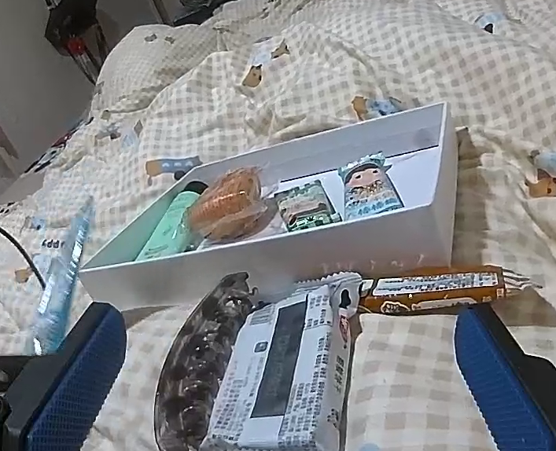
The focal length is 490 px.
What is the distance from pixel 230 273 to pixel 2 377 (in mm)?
143

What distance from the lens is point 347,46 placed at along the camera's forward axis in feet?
1.601

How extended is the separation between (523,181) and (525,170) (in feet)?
0.038

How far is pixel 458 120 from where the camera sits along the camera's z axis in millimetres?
395

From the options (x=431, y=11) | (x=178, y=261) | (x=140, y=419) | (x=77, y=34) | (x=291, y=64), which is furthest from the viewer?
(x=77, y=34)

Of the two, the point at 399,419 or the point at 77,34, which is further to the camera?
the point at 77,34

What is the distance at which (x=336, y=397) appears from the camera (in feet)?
0.569

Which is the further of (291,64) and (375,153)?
(291,64)

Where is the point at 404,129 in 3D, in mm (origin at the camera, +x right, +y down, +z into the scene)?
(106, -80, 394)

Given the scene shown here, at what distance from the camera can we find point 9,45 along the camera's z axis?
180.9 centimetres

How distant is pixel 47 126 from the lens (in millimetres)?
2011

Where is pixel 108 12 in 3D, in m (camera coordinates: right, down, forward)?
(-0.952, -1.154, 2.396)

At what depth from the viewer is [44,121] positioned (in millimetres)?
1996

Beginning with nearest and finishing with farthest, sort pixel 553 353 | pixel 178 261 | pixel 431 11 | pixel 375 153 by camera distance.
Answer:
pixel 553 353
pixel 178 261
pixel 375 153
pixel 431 11

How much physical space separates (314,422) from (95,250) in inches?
17.15

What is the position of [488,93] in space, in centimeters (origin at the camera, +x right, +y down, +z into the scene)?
(18.3, -11.1, 38.3)

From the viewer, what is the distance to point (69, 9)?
200.1 centimetres

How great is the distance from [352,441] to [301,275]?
0.403 ft

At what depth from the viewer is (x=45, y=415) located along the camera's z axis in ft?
0.242

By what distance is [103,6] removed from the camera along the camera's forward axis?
236.4cm

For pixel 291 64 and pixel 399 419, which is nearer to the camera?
pixel 399 419

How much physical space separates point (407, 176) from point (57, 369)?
0.323m

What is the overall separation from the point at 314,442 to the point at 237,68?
21.86 inches
